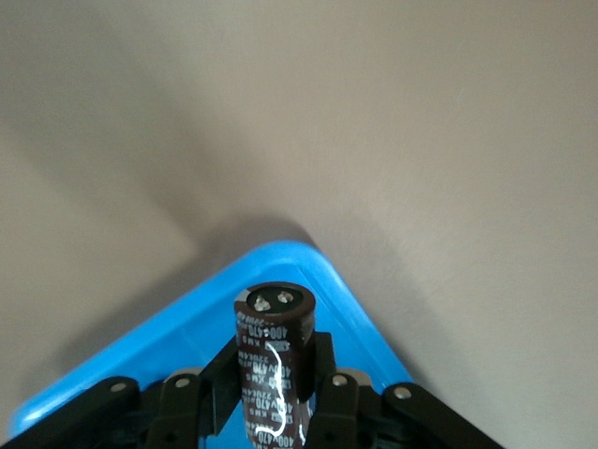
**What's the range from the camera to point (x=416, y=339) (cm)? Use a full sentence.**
Along the camera's viewing axis, point (x=416, y=339) is 28.3 centimeters out.

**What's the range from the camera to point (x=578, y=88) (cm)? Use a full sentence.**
Along the camera's viewing axis, point (x=578, y=88) is 23.8 centimeters out.

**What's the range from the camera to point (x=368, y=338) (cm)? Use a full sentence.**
Along the camera's viewing axis, point (x=368, y=338) is 24.4 centimeters out.

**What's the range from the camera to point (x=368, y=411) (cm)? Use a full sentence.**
Along the camera's viewing axis, point (x=368, y=411) is 11.0 centimeters out.

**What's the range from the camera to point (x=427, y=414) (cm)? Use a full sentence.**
Along the camera's viewing axis, point (x=427, y=414) is 10.0 centimeters out.

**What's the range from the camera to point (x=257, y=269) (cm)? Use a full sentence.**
Along the camera's viewing axis, point (x=257, y=269) is 22.2 centimeters out.

